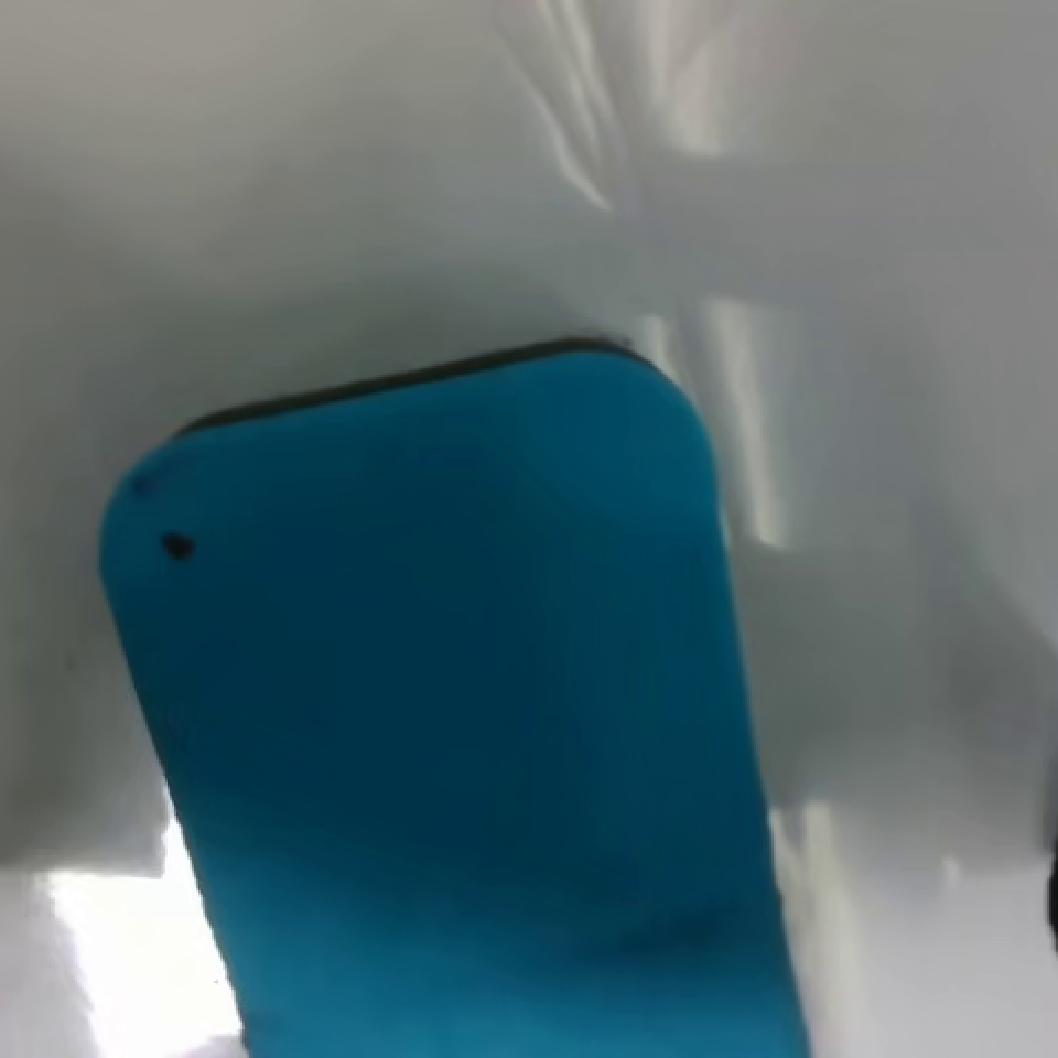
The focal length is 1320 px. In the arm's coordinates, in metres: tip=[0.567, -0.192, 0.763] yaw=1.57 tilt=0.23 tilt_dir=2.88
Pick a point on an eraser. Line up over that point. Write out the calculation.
Eraser: pixel (437, 706)
Spot straight below the gripper: (525, 878)
Error right in the picture ≈ -0.007 m
Error up in the picture ≈ 0.018 m
Picture right, in the arm's axes = (cos(yaw), sin(yaw)) = (cos(1.57), sin(1.57)) = (0.001, 1.000)
Picture up, in the arm's axes = (-sin(yaw), cos(yaw)) = (-1.000, 0.001)
Move = error right · picture right + error up · picture up = -0.007 · (0.001, 1.000) + 0.018 · (-1.000, 0.001) = (-0.018, -0.007) m
Target = tip + move = (0.567, -0.192) + (-0.018, -0.007) = (0.549, -0.199) m
Length of the move = √((-0.018)² + (-0.007)²) = 0.019 m
Lined up before moving (within 0.02 m)? 0.019 < 0.02, so yes
